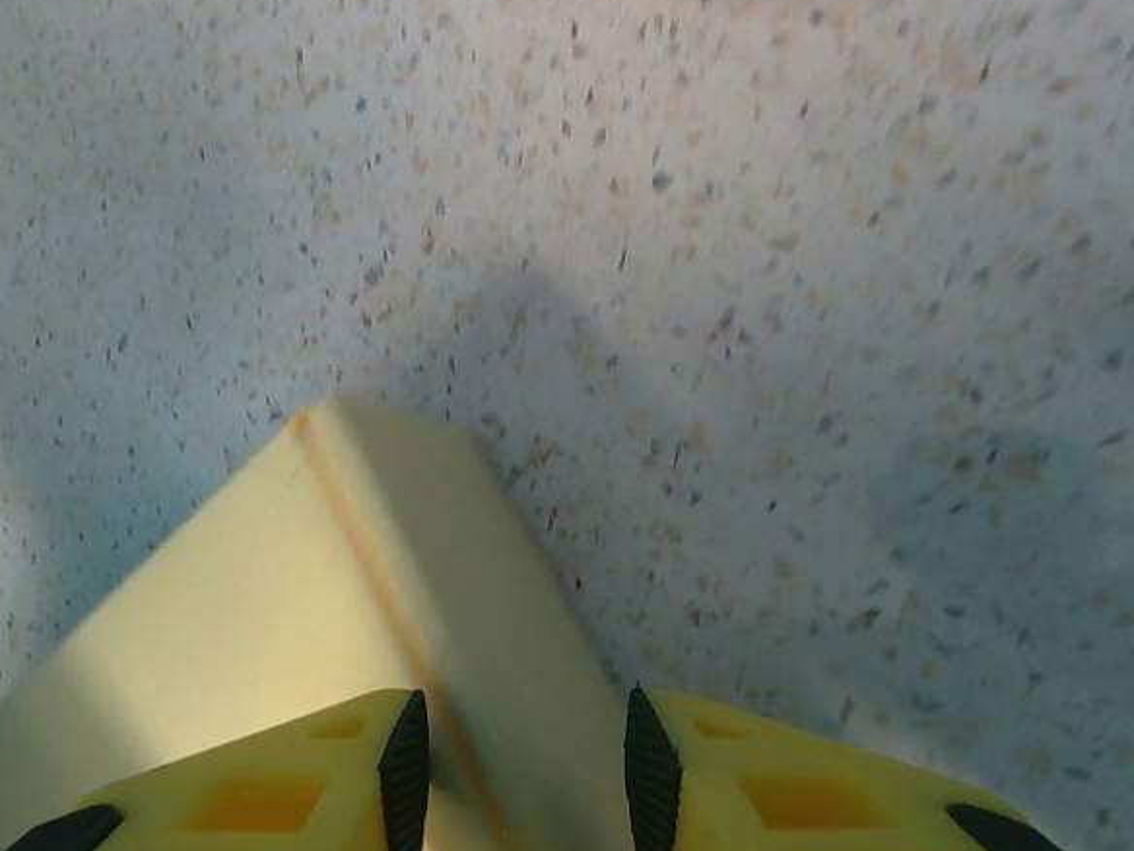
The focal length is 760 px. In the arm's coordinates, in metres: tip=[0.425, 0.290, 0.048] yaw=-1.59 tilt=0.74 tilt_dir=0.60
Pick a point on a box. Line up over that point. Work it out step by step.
Box: pixel (377, 591)
Going straight down, the gripper lands at: (561, 710)
Offset right in the picture ~ -0.021 m
Offset up in the picture ~ 0.017 m
Picture right, in the arm's axes = (cos(yaw), sin(yaw)) = (cos(-1.59), sin(-1.59)) = (-0.019, -1.000)
Picture up, in the arm's axes = (-sin(yaw), cos(yaw)) = (1.000, -0.019)
Move = offset right * picture right + offset up * picture up = -0.021 * (-0.019, -1.000) + 0.017 * (1.000, -0.019) = (0.017, 0.021) m
New position = tip + move = (0.425, 0.290) + (0.017, 0.021) = (0.442, 0.311) m
Length of the move = sqrt(0.017**2 + 0.021**2) = 0.027 m
Already lined up (within 0.02 m)? 0.027 >= 0.02, so no
